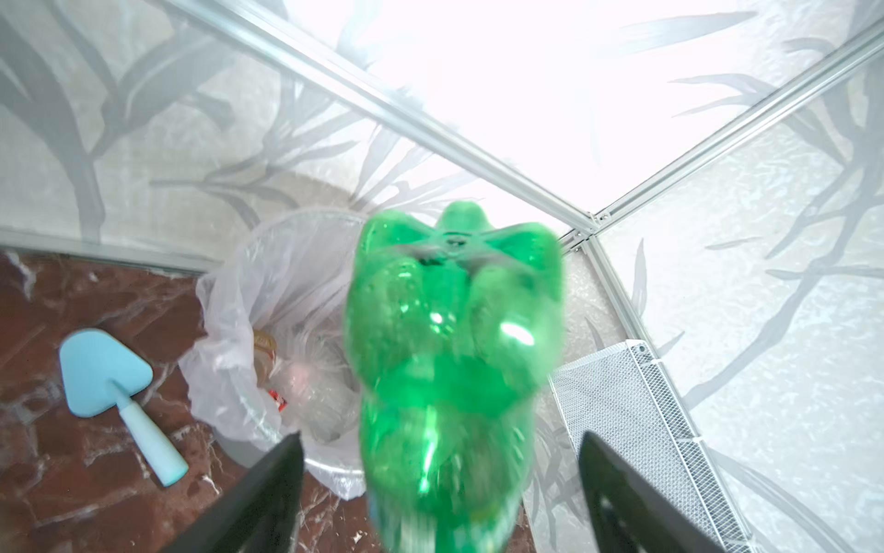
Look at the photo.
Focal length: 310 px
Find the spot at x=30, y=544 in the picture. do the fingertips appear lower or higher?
Higher
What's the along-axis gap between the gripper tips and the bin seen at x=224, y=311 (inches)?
~5.8 inches
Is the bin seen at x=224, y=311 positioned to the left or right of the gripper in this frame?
Left
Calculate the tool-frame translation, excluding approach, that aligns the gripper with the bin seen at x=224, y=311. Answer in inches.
6.6 inches left / 1.8 inches down
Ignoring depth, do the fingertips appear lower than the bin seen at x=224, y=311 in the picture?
Yes
